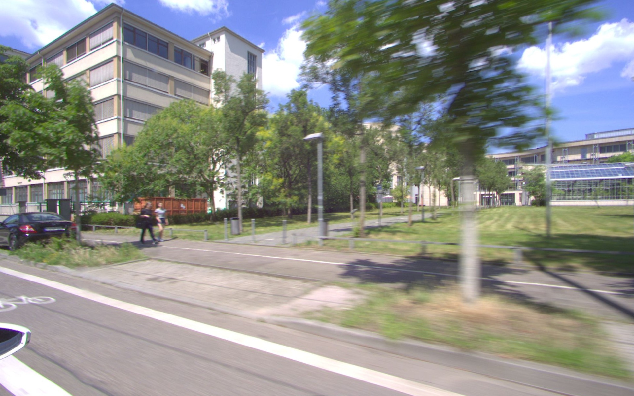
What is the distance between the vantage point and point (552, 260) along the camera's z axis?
24.8ft

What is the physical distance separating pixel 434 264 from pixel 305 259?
10.7ft

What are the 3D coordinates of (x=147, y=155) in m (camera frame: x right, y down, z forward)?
(-10.29, -2.84, 19.59)

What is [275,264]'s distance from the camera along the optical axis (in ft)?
27.0

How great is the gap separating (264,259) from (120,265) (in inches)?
151

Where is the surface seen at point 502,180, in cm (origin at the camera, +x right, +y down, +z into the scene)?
(2922, -360, 5109)

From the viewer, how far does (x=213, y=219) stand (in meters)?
24.1

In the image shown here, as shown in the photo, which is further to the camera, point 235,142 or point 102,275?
point 235,142

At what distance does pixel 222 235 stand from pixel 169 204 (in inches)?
819

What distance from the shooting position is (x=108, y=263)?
8999 millimetres

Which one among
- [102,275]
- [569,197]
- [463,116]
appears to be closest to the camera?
[463,116]

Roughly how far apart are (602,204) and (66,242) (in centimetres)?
5961

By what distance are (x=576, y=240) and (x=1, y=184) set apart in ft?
73.7

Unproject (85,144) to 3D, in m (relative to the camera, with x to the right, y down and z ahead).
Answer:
(-6.61, -1.62, 9.22)

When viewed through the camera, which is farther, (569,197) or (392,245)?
(569,197)

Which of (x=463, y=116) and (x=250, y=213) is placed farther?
(x=250, y=213)

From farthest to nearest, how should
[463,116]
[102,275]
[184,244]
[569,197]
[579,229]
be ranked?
[569,197] > [579,229] > [184,244] > [102,275] > [463,116]

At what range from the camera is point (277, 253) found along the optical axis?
9770 millimetres

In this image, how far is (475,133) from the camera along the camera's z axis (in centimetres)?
402

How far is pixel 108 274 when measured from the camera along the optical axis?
297 inches

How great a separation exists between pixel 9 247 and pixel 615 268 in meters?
18.4

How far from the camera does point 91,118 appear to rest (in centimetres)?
986

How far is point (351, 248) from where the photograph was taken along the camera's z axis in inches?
382
